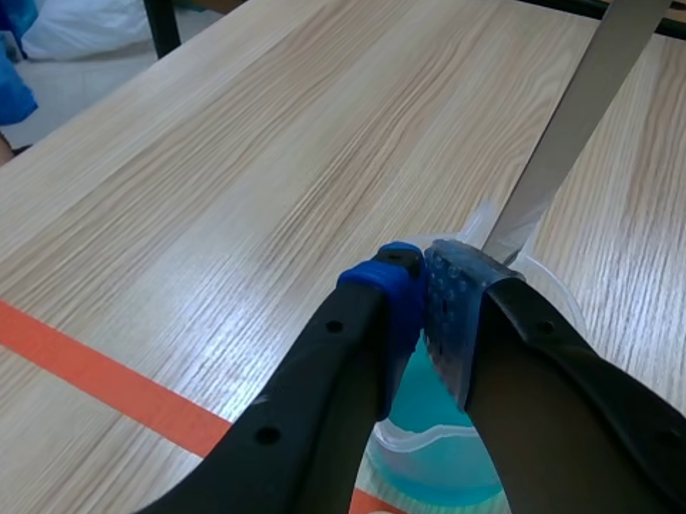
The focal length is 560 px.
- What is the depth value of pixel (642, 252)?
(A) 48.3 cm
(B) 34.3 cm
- B
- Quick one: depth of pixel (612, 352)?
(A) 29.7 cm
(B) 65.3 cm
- A
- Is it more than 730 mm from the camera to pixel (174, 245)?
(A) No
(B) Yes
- A
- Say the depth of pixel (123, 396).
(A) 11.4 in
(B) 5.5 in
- A
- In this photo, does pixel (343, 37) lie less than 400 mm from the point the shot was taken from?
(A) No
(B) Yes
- A
